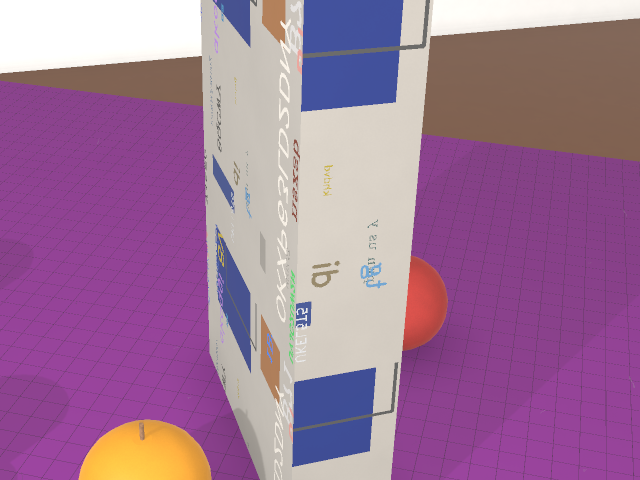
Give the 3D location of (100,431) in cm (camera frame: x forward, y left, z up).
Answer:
(64.4, 13.9, -12.1)

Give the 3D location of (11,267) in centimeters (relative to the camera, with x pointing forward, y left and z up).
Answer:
(80.9, 24.5, -2.2)

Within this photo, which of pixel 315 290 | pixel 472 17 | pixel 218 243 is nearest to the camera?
pixel 315 290

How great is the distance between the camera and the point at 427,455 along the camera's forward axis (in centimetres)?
63.4

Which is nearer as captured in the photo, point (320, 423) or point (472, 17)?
point (320, 423)

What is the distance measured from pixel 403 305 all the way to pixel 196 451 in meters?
0.145

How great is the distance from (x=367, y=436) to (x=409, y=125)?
0.176 m

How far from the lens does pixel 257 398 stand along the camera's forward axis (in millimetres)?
586

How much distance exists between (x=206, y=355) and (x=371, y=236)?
0.912 feet

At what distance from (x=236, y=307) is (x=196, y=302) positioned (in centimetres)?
17.1

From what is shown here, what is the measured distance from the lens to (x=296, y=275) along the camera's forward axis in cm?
47.0

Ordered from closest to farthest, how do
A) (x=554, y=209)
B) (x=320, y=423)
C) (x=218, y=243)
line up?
1. (x=320, y=423)
2. (x=218, y=243)
3. (x=554, y=209)

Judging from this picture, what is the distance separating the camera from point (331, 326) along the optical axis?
491 mm

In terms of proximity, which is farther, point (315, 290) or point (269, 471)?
point (269, 471)

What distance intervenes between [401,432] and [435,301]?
97mm

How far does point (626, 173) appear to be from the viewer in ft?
3.267

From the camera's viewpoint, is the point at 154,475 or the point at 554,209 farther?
the point at 554,209

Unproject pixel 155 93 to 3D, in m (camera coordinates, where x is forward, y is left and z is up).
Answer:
(3.190, 0.514, 0.458)

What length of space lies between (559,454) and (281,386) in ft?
0.695

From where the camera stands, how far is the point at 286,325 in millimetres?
500

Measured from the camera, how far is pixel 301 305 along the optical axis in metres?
0.479

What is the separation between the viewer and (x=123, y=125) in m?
1.056

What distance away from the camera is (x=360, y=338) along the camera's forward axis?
0.500 m
